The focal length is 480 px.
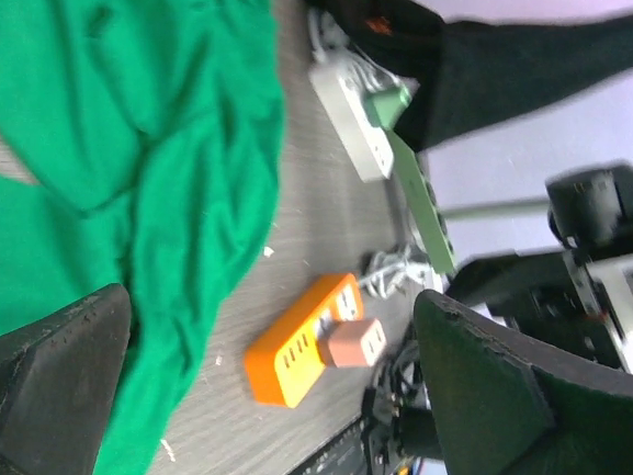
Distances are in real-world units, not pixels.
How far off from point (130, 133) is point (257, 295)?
0.551ft

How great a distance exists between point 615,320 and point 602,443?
0.34m

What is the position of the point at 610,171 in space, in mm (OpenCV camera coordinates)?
(241, -54, 409)

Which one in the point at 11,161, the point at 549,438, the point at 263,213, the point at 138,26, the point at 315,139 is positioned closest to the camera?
the point at 549,438

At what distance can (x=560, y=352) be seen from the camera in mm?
94

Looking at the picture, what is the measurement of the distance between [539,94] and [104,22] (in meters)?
0.30

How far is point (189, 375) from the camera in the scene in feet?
0.94

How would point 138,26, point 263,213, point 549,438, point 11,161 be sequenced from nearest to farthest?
point 549,438
point 11,161
point 138,26
point 263,213

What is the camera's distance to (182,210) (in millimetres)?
289

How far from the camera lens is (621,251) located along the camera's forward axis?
1.375 ft

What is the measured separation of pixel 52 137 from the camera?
239mm

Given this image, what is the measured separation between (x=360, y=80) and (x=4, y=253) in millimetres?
420

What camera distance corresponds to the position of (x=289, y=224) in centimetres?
44.1

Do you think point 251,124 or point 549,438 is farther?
point 251,124

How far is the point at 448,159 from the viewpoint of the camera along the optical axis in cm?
87.2

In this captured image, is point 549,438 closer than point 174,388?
Yes

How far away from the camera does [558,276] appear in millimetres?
372

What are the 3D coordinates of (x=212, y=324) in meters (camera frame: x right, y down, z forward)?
(-0.071, 0.059, 0.316)

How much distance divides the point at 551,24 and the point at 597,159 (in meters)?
0.51

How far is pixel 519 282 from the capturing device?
38.5cm

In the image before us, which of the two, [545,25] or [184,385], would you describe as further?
[545,25]

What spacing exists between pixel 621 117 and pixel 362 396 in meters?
0.58

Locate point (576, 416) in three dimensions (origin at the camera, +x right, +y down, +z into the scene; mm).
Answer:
(36, 25, 70)
